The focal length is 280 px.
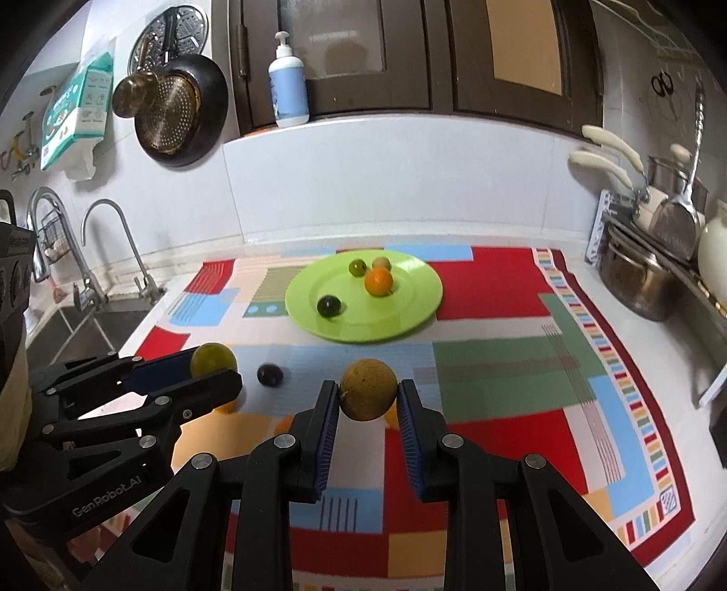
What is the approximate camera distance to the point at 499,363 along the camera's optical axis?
0.286 m

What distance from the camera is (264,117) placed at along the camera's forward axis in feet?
1.336

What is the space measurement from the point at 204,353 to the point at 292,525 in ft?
0.506

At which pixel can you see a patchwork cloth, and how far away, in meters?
(500, 281), 0.409 meters

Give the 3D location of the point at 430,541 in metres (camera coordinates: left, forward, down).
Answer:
(-0.047, 0.154, 0.172)

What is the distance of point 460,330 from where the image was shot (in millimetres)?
334

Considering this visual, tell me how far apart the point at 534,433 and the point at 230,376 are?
258 mm

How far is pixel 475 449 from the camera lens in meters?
0.071

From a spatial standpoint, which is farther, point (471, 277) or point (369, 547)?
point (471, 277)

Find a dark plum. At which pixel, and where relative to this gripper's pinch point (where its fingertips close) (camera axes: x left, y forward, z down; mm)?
[269,374], offset (103, 143, 28)

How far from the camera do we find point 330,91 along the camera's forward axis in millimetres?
380

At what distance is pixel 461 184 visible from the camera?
421 mm

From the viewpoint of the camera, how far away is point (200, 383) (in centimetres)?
11.2

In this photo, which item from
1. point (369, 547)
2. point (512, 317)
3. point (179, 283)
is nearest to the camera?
point (369, 547)

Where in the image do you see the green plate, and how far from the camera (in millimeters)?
(409, 318), 338 millimeters

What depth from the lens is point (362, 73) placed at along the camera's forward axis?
1.176ft

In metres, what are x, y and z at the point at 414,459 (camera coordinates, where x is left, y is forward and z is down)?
(-0.014, 0.075, 0.044)

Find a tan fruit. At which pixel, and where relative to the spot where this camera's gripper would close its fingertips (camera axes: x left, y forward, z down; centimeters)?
[368,389], offset (0.1, -2.0, -0.6)

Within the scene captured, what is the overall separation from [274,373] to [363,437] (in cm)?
11.3

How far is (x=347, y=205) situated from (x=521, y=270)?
0.322 meters

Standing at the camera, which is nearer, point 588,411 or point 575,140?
point 588,411
